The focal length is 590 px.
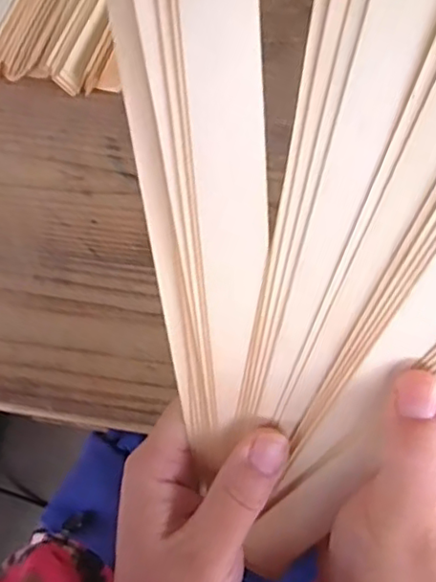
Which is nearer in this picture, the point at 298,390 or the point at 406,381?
the point at 406,381

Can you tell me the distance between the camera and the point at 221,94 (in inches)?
6.88

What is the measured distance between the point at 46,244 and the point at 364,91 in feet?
1.08

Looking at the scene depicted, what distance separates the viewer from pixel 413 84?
6.86 inches

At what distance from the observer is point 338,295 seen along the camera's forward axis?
207mm

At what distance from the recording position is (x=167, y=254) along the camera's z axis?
205 millimetres

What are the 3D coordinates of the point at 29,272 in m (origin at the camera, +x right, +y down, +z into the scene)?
(-0.140, -0.015, 0.451)

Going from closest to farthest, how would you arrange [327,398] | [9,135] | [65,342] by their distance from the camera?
[327,398] → [65,342] → [9,135]

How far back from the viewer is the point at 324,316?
0.695 ft

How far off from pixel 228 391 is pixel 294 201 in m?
0.08

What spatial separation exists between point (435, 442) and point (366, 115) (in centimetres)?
11.0

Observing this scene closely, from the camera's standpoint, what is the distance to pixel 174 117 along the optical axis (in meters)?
0.18

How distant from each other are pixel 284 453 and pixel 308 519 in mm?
33

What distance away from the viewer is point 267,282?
210 millimetres

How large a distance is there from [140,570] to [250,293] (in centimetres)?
11.7

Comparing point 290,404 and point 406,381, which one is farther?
point 290,404

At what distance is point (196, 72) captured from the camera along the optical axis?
0.17 meters

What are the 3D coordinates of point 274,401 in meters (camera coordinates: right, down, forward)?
(0.022, 0.041, 0.231)

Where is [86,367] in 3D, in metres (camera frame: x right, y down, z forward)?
(-0.089, 0.051, 0.420)

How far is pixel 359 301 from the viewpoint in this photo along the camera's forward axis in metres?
0.21

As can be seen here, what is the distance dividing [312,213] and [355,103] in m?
0.04

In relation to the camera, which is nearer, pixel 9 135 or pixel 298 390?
pixel 298 390

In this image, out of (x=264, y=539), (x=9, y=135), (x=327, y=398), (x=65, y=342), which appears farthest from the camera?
(x=9, y=135)
